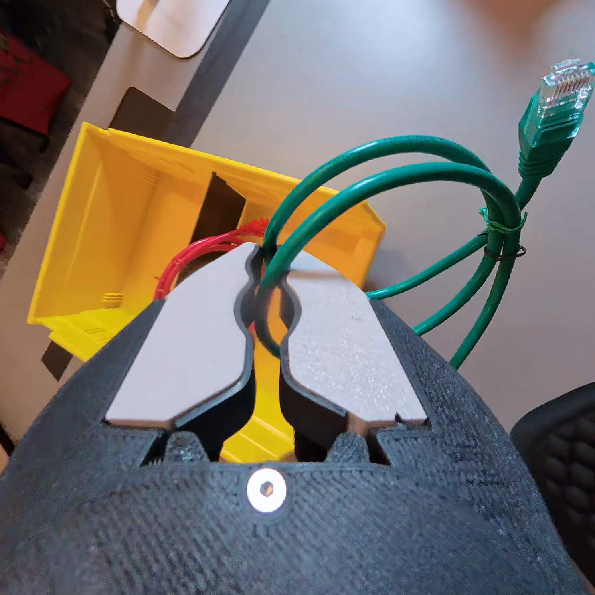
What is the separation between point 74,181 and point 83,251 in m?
0.077

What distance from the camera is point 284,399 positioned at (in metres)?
0.076

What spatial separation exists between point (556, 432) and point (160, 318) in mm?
304

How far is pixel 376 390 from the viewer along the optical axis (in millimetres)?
74

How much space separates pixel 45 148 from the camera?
54.90 inches

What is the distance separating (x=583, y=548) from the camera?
0.875 feet

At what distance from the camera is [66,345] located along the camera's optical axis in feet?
0.984

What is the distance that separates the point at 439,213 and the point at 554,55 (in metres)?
0.147

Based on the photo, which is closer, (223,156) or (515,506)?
(515,506)

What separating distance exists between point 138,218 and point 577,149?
0.429 m

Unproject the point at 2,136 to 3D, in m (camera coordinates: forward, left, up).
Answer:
(1.486, 1.548, 0.843)

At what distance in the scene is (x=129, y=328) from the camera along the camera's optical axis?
8.2cm

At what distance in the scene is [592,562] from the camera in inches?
10.47

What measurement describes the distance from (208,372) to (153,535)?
0.103ft

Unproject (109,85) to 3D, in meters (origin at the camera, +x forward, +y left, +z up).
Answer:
(0.394, 0.256, 0.290)

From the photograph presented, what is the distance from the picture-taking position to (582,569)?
268 mm

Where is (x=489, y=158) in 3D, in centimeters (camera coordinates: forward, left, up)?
(28.0, -16.1, 12.0)

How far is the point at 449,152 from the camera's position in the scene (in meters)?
0.113

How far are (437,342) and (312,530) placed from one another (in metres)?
0.280
